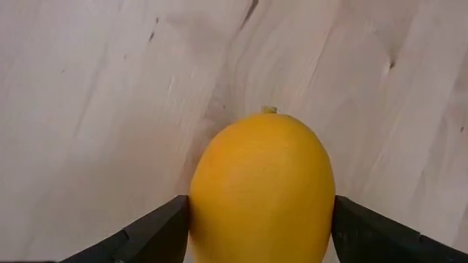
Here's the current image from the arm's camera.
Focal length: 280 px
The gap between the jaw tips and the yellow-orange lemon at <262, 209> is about 1.8 centimeters.
